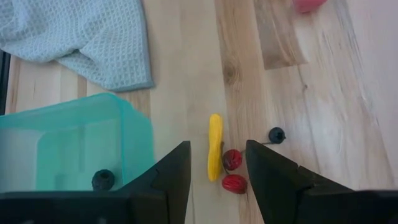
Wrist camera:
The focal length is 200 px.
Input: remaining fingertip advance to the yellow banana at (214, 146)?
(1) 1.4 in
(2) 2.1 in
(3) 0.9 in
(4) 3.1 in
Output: 4
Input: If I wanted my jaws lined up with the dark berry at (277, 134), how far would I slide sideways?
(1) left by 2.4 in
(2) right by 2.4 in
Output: 2
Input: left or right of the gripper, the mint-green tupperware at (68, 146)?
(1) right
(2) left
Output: 2
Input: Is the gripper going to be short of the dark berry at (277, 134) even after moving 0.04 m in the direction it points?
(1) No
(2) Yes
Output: 2
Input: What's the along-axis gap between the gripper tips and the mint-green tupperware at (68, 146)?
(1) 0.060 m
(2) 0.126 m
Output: 2
